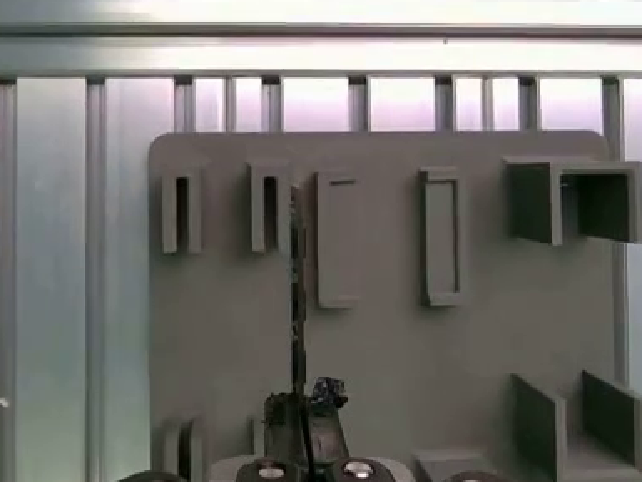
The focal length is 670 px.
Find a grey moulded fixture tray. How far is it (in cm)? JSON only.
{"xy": [465, 310], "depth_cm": 29.4}
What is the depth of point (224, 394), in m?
0.289
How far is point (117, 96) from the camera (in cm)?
29.7
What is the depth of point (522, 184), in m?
0.283
